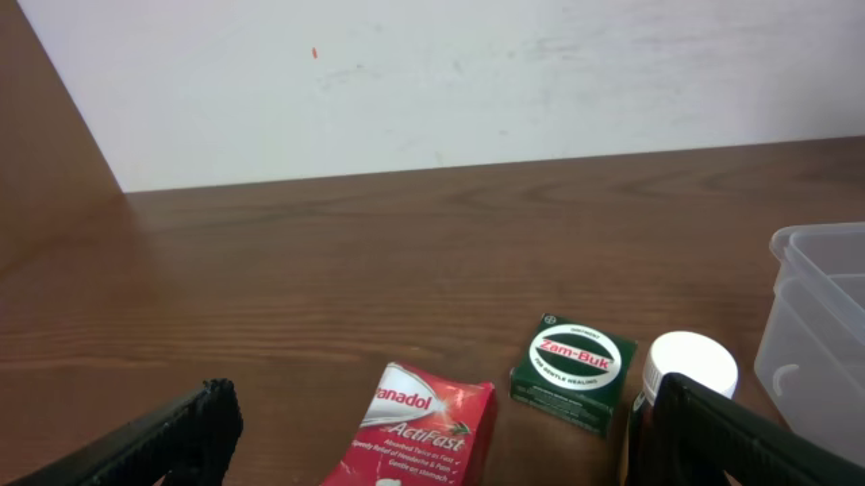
The approach-axis offset between the TCP and the green Zam-Buk box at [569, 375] is 13.2 centimeters.
For the fingers to line up with the green Zam-Buk box, the hand should shift 8.3 centimeters to the right.
Looking down the gripper's axis, the fingertips are behind the white cap by 6.1 centimeters.
The arm's lateral step to align the jaws with the red Panadol packet is 0.5 centimeters to the left.
Horizontally, the white cap is offset from the gripper to the right.
Along the tool axis, the red Panadol packet sits beyond the tool tip by 8.9 centimeters.
In the gripper frame, the vertical correction needed to align with the red Panadol packet is 12.0 centimeters down.
